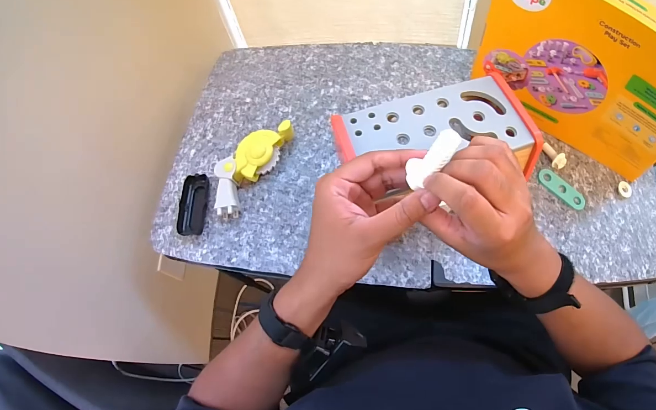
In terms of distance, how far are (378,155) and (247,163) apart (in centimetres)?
32.8

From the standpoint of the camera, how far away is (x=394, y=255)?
48.5 centimetres

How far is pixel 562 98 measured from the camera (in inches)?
17.13

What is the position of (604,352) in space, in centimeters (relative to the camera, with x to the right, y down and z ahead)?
(28.2, 16.5, 24.3)

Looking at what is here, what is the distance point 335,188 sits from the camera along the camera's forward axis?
0.879 ft

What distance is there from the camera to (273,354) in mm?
295

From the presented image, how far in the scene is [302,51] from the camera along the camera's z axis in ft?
2.214

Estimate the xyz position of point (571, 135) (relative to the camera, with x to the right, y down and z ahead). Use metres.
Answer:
(0.438, -0.124, 0.491)

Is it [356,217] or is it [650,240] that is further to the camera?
[650,240]

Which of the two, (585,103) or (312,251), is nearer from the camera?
(312,251)

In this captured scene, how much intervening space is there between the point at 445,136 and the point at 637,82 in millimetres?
386

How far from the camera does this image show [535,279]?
258 mm

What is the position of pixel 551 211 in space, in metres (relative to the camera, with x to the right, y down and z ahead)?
(0.362, 0.015, 0.465)

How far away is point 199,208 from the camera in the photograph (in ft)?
1.811

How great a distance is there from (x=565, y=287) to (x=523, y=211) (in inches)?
4.95

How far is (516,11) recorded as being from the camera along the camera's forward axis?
37.4 centimetres

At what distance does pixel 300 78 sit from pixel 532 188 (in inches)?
19.16

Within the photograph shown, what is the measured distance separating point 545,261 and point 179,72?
101.2 centimetres

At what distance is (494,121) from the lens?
37.5cm

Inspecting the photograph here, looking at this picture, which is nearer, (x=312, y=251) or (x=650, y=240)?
(x=312, y=251)

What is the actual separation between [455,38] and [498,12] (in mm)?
682
